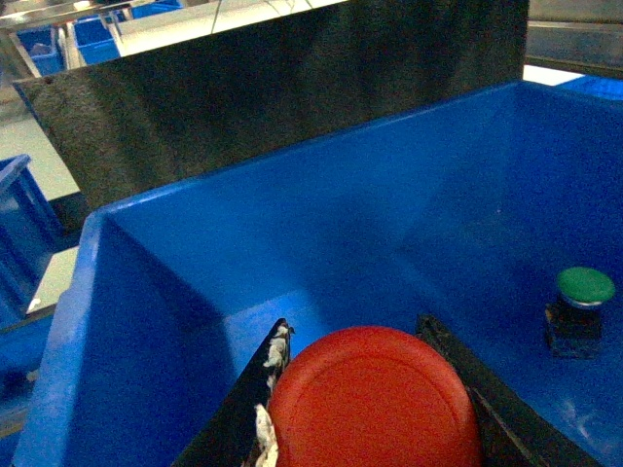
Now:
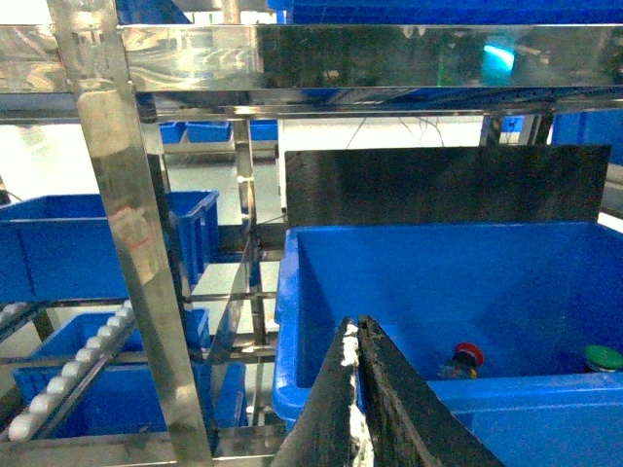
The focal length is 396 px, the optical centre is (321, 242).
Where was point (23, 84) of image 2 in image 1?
out of view
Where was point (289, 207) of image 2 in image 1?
[79, 178]
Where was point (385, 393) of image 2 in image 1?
on the gripper
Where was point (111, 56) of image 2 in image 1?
out of view
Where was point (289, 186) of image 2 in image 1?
[61, 143]
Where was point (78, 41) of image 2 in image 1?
out of view
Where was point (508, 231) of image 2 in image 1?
[418, 122]
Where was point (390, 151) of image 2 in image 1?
[212, 38]
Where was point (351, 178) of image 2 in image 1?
[164, 101]
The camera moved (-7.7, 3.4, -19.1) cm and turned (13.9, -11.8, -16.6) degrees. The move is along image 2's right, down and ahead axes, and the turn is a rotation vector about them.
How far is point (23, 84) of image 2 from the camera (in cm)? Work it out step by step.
In image 1: out of view, so can't triangulate
Depth by eye ≈ 22.8 cm
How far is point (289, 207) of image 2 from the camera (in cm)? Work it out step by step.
In image 1: (79, 178)
Lens distortion: small
With the camera's turn undone = (79, 178) rotated by (-13.9, 11.8, 16.6) degrees = (195, 227)
Disparity in x = 195 - 289 = -94 px
Pixels from centre = 195 - 321 = -126 px
Depth = (focal length · move right - pixels from centre · move ahead) / disparity = (396 · (-7.7) - (-126) · (-19.1)) / (-94) = (-3049.2 - 2406.6) / (-94) = -5455.8 / (-94) = 58.0 cm
